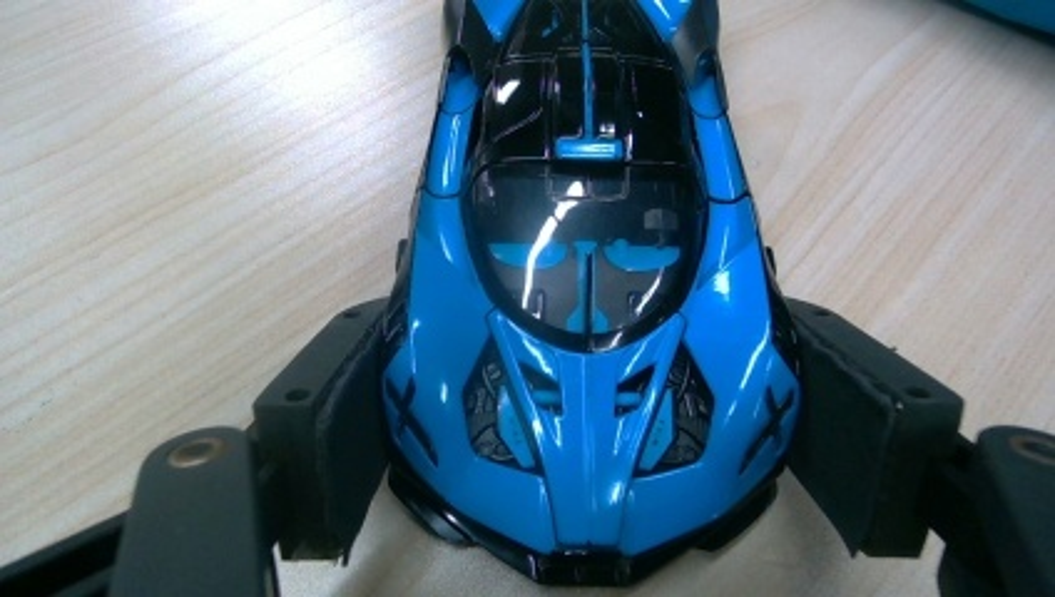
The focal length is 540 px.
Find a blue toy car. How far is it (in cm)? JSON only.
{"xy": [590, 361], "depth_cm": 7.7}
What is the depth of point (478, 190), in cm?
8.7
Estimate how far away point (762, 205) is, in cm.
13.3
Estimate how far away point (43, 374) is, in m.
0.110
